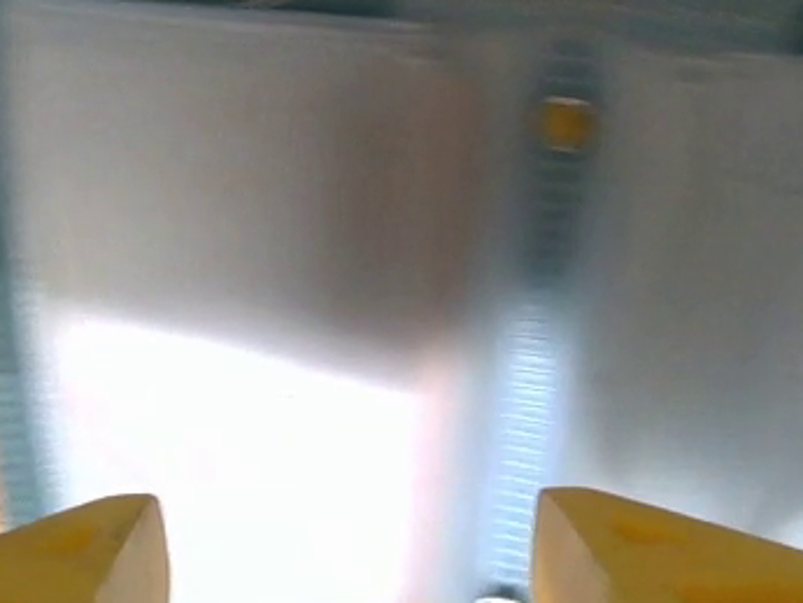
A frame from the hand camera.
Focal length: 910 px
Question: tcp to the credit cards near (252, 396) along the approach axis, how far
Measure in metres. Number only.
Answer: 0.029

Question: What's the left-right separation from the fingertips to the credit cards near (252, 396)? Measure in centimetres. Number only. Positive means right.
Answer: -1.3

